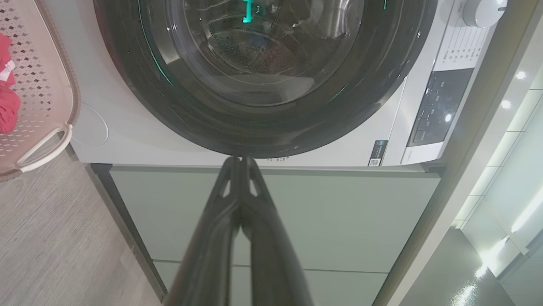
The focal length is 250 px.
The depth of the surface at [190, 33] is 44.6 cm.
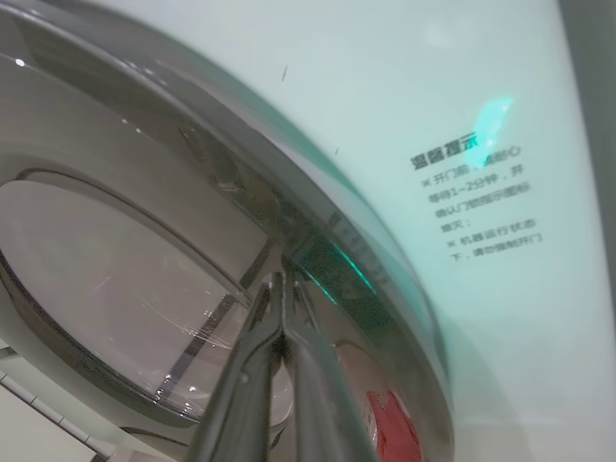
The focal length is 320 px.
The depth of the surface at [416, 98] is 11.9 cm.
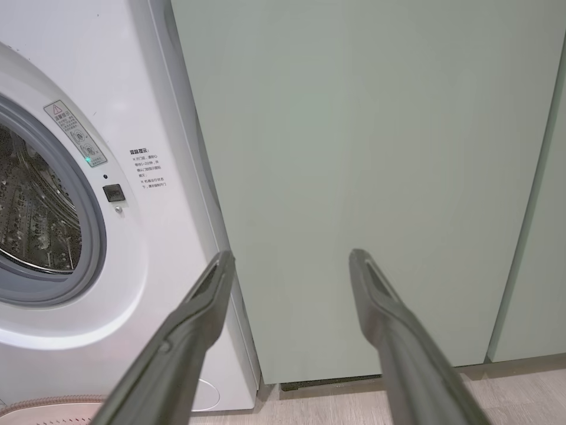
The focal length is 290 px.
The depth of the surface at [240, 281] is 44.0 cm.
